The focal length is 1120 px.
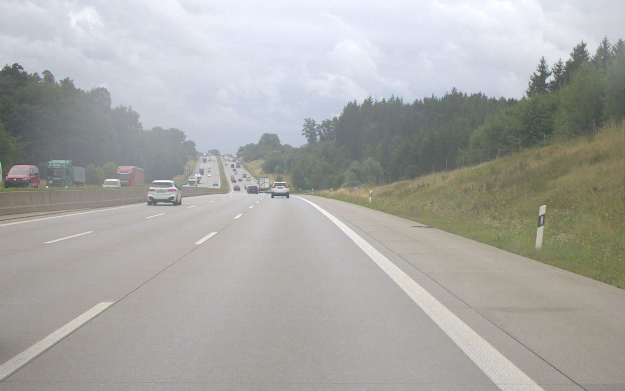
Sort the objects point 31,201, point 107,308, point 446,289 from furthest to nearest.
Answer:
point 31,201 → point 446,289 → point 107,308

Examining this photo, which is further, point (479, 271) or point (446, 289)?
point (479, 271)

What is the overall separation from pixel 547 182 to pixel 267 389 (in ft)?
139

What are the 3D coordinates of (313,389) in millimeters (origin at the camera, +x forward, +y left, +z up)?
(8138, -22, -1430)

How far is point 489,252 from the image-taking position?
23.8m

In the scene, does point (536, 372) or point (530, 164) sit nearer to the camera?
point (536, 372)

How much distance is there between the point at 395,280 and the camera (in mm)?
16978

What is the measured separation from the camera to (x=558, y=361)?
9.51 metres

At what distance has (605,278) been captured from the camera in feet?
56.5

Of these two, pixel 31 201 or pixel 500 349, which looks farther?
pixel 31 201

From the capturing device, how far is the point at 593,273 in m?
18.1

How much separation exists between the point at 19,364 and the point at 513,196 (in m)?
42.8

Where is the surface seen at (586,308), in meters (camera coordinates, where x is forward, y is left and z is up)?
(13.39, -3.32, -1.40)

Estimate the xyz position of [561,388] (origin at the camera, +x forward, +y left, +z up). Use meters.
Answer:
(8.27, -1.86, -1.45)

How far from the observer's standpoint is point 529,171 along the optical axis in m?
62.1

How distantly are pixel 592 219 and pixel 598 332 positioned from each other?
79.5ft

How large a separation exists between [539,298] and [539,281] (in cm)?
246

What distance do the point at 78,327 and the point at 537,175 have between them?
47.1m

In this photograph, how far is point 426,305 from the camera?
1366cm

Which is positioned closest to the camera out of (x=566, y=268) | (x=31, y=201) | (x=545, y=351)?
(x=545, y=351)

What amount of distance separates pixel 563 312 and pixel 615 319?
73 centimetres

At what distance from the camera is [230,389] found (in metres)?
8.15

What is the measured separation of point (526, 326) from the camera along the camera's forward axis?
11752 mm
